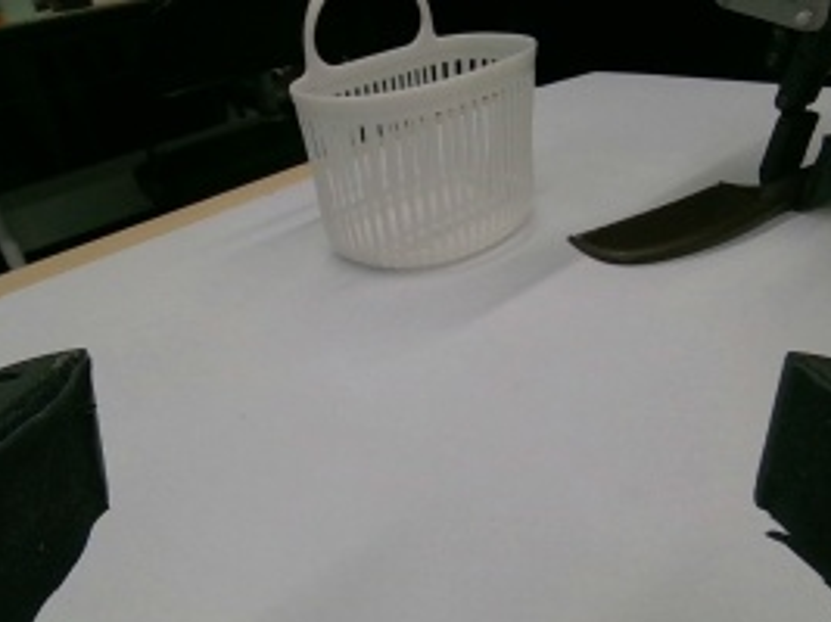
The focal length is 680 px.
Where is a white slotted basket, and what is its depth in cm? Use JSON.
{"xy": [418, 116], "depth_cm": 31.7}
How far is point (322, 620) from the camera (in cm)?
19.3
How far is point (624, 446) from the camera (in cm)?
23.7
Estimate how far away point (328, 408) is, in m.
0.278
